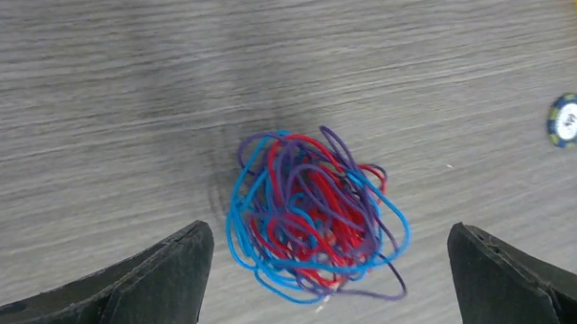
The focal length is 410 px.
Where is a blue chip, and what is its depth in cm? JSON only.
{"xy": [568, 119], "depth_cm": 30.1}
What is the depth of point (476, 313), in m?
0.121
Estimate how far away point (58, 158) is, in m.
0.177
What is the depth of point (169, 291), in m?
0.109
